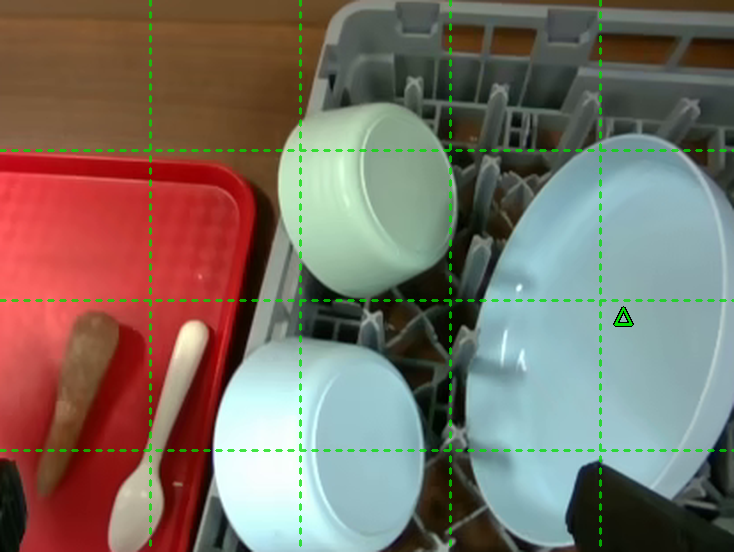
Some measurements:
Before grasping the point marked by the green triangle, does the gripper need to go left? nope
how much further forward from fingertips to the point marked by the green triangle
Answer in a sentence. For the fingertips to be even with the point marked by the green triangle, the arm must advance 0.168 m.
